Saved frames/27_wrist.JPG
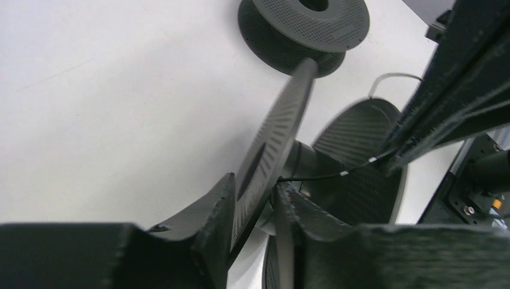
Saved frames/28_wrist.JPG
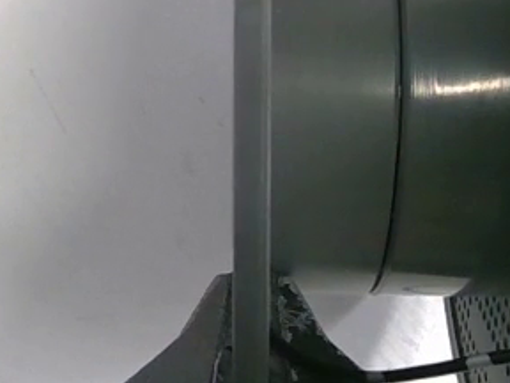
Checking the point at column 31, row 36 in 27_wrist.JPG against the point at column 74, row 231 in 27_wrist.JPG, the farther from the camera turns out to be the point at column 31, row 36 in 27_wrist.JPG.
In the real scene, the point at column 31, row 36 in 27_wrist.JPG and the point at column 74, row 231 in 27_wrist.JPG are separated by 39.6 cm, point to point.
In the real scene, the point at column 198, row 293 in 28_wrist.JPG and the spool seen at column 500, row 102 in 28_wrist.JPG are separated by 13.6 cm, point to point.
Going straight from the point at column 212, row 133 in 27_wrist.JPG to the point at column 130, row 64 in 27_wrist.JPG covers 13.8 cm.
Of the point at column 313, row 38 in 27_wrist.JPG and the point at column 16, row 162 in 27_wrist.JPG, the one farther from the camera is the point at column 313, row 38 in 27_wrist.JPG.
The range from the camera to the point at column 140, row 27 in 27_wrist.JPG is 35.4 cm.
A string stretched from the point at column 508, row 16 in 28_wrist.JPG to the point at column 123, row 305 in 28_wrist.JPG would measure 15.4 cm.
